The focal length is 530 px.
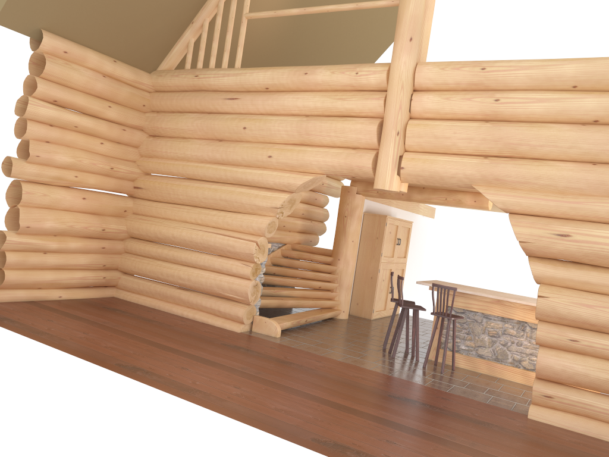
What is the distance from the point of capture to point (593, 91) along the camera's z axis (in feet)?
21.5

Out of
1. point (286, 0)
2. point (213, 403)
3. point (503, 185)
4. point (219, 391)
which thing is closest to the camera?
point (213, 403)

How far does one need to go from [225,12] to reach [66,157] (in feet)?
13.4

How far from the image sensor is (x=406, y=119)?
7596 mm

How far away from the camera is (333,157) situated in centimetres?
809

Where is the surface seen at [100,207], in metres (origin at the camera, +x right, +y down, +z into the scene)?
(-3.76, -0.39, 9.74)

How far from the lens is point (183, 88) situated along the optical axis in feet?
32.7

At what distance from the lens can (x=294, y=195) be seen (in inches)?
343

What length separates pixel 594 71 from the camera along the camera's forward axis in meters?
6.42

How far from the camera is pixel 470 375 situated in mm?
8161

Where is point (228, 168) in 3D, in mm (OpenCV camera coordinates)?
(-1329, -1040, 9174)

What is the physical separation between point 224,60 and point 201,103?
868 mm

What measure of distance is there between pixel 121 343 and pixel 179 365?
1.08 meters

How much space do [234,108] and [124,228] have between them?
10.5ft

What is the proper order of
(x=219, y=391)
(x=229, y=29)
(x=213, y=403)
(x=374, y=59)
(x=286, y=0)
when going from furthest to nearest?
1. (x=374, y=59)
2. (x=286, y=0)
3. (x=229, y=29)
4. (x=219, y=391)
5. (x=213, y=403)

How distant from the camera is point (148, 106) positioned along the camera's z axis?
10.3m

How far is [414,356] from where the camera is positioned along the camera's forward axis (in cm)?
886

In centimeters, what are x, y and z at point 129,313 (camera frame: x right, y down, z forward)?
(-296, 145, 894)

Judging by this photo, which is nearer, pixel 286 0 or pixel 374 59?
pixel 286 0

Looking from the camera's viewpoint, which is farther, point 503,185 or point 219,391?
point 503,185

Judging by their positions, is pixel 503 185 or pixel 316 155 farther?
pixel 316 155

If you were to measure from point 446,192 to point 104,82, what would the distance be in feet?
22.2

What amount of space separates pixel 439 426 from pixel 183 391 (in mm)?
2757
